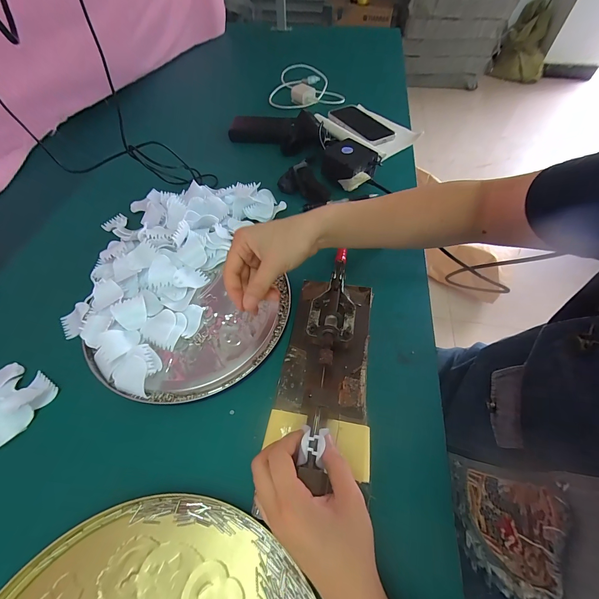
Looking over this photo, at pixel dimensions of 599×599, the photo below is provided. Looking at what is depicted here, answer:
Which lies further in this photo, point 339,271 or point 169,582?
point 339,271

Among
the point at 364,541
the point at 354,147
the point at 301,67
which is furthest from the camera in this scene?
the point at 301,67

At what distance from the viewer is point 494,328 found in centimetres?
117.6

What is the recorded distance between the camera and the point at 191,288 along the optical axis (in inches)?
15.74

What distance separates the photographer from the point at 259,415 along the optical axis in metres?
0.322

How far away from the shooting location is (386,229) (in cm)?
33.8

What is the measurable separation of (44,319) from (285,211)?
50.4 centimetres

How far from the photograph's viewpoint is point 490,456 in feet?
1.069

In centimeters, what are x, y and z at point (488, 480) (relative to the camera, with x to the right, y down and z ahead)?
(21.0, 20.1, 31.9)

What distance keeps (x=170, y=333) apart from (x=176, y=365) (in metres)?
0.041

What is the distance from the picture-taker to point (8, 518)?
286mm

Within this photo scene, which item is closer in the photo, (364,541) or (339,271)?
(364,541)

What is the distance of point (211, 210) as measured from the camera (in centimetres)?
47.8

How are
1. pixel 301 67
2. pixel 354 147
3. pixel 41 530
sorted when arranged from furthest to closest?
pixel 301 67, pixel 354 147, pixel 41 530

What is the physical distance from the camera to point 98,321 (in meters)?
0.358

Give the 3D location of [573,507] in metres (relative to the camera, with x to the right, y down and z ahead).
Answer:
(0.201, 0.153, 0.212)

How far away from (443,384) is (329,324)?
245mm

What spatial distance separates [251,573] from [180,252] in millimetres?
370

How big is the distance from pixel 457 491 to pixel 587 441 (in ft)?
0.569

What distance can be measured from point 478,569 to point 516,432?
171 millimetres

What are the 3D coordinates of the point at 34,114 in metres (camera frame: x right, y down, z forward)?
(-0.576, -0.403, 0.628)

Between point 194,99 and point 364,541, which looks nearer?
point 364,541

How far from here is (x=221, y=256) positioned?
0.427 m
